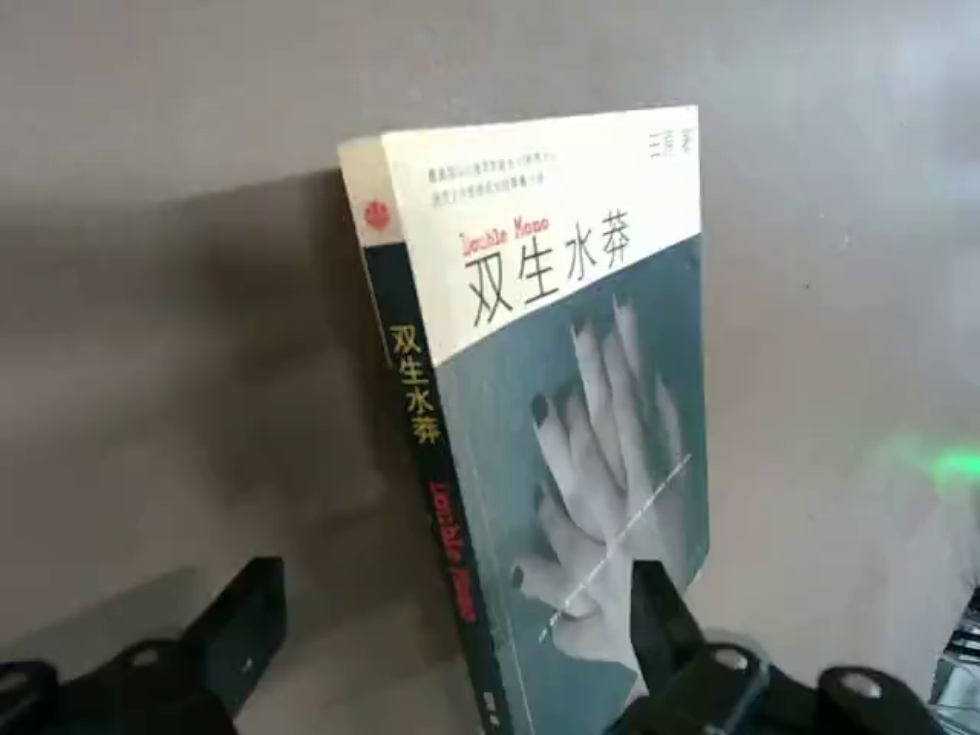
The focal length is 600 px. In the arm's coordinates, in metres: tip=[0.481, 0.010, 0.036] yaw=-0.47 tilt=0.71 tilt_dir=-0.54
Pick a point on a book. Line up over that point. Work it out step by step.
Book: pixel (532, 248)
Spot straight below the gripper: (461, 568)
Error right in the image ≈ 0.026 m
Error up in the image ≈ 0.083 m
Image right, in the arm's axes = (cos(yaw), sin(yaw)) = (cos(-0.47), sin(-0.47)) = (0.892, -0.453)
Image up, in the arm's axes = (-sin(yaw), cos(yaw)) = (0.453, 0.892)
Move = error right × image right + error up × image up = 0.026 × (0.892, -0.453) + 0.083 × (0.453, 0.892) = (0.061, 0.062) m
New position = tip + move = (0.481, 0.010) + (0.061, 0.062) = (0.542, 0.072) m
Length of the move = √(0.061² + 0.062²) = 0.087 m
Lined up before moving (within 0.02 m)? 0.087 ≥ 0.02, so no
